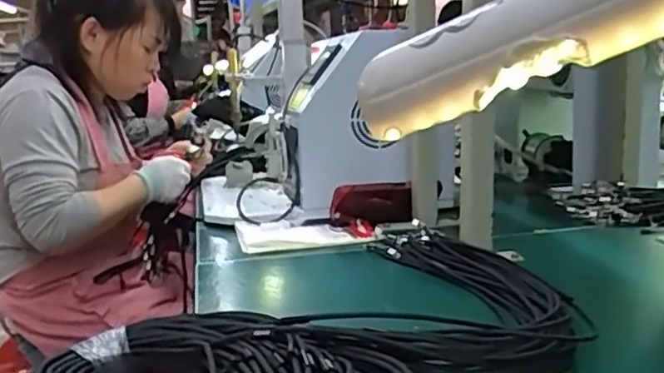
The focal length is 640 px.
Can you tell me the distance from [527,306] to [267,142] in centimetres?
75.4

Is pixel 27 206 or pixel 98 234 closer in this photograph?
pixel 27 206

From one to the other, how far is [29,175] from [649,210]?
94.1 cm

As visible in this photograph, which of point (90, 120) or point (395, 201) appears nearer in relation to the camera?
point (395, 201)

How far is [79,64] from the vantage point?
3.735ft

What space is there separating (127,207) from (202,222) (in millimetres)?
202

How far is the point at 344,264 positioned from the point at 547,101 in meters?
0.537

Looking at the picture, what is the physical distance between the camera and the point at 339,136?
3.414ft

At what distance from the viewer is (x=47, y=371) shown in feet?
1.525

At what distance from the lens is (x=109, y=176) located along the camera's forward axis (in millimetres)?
1118

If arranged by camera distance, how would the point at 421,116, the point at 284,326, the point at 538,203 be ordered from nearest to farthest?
the point at 421,116
the point at 284,326
the point at 538,203

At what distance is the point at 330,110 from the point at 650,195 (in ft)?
1.683

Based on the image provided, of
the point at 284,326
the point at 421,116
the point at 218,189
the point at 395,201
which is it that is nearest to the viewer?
the point at 421,116

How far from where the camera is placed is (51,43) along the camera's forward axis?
114.6 cm

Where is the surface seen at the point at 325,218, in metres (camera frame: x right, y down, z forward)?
(-0.009, 0.048, 0.956)

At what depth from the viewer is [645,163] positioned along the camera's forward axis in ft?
3.626

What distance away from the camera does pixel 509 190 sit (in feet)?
3.956

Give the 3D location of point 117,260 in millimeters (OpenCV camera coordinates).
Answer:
(-388, 133, 1158)

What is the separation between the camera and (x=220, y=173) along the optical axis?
1297mm

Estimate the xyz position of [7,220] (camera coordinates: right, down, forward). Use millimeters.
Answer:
(-542, 56, 1067)

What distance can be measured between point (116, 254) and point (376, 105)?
3.417 ft

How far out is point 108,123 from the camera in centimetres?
123.7
